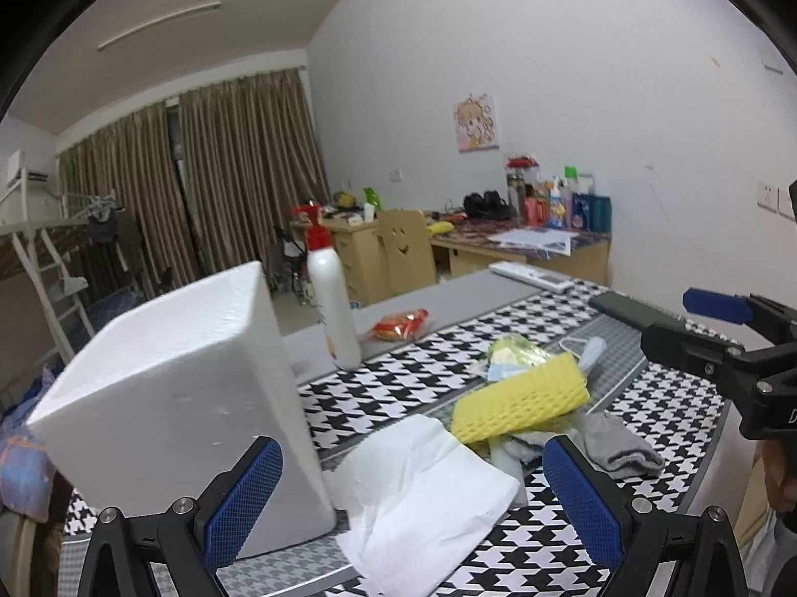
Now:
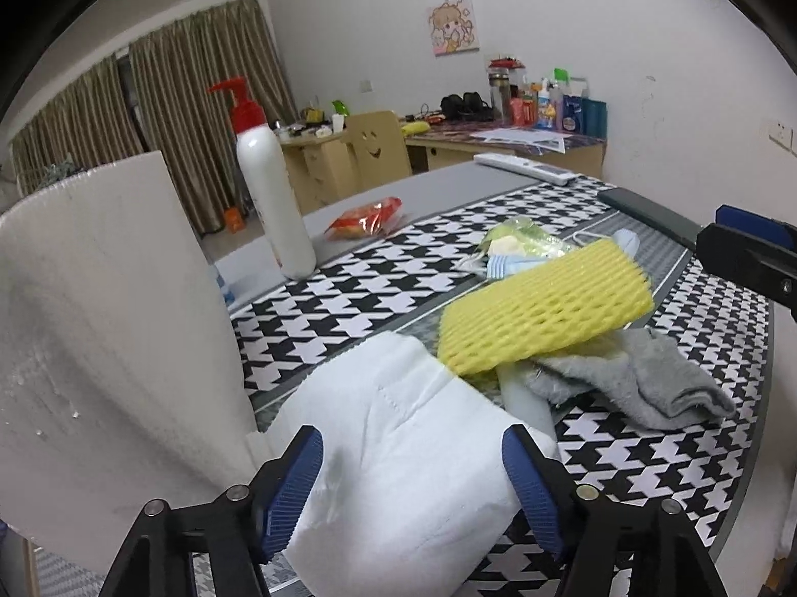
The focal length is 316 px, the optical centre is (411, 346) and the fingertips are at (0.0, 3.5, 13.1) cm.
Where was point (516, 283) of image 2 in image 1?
[505, 384]
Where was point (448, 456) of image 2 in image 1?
[454, 489]
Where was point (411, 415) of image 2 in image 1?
[432, 465]
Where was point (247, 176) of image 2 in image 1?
[315, 287]
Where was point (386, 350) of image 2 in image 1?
[418, 426]
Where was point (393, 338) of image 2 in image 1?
[422, 418]
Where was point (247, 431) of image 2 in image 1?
[321, 471]
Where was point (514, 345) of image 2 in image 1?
[497, 425]
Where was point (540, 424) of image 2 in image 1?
[514, 475]
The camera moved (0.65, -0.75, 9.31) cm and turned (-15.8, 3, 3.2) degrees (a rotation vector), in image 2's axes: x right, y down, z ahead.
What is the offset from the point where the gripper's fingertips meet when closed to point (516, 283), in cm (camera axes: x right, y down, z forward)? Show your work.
Match in image 1: (505, 384)
Lens distortion: small
Corrected for the turn = (505, 384) rotated by (15.8, -3, -3.2) degrees = (487, 292)
Disparity in x = 487 - 516 = -29 px
Pixels from centre = 487 - 411 = 76 px
Depth = (focal length · move right - pixels from centre · move ahead) / disparity = (316 · 0.65 - 76 · 9.31) / (-29) = (205.4 - 707.56) / (-29) = -502.16 / (-29) = 17.3 cm
Right of the camera ≈ 6.0 cm
Down from the camera ≈ -3.7 cm
Offset = (right, down, depth) - fingertips = (6.0, -3.7, 17.3) - (0.0, 3.5, 13.1) = (6.0, -7.2, 4.2) cm
Would closing now pinch that exact spot? no
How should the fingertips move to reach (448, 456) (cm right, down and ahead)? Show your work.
Match in image 1: (454, 489)
Lens distortion: too large to triangulate
Depth by eye ≈ 12.5 cm
Right of the camera ≈ 1.5 cm
Down from the camera ≈ 4.6 cm
Offset = (right, down, depth) - fingertips = (1.5, 4.6, 12.5) - (0.0, 3.5, 13.1) = (1.5, 1.1, -0.6) cm
Would closing now pinch that exact spot? yes
